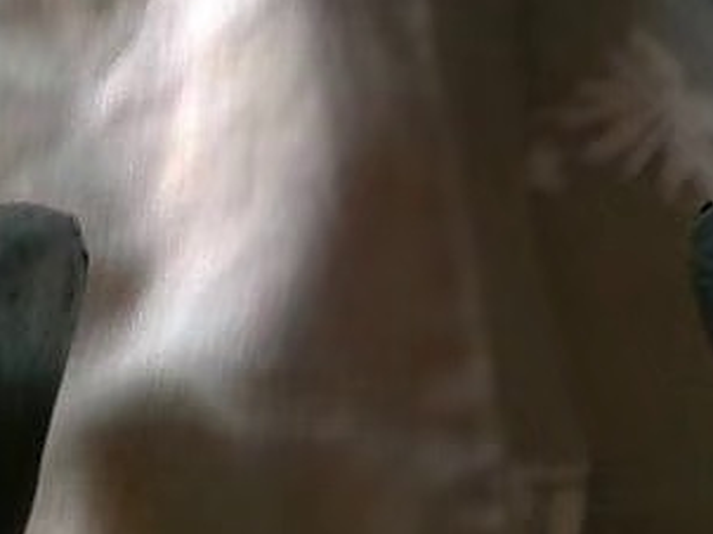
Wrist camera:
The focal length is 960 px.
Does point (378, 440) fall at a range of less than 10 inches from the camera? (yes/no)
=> Yes.
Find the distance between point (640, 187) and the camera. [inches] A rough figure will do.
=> About 11 inches.
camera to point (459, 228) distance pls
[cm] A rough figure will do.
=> About 14 centimetres.
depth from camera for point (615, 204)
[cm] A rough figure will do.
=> About 29 centimetres.
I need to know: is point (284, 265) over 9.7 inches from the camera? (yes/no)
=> No.
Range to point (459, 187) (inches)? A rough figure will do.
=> About 6 inches.
